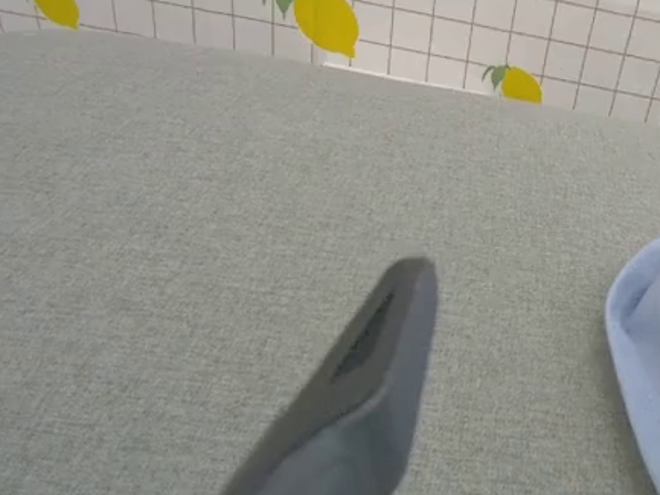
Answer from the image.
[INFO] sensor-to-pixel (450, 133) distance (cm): 39.4
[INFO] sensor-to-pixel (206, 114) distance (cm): 39.8
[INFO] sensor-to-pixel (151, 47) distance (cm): 48.9
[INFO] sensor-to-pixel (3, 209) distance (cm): 32.7
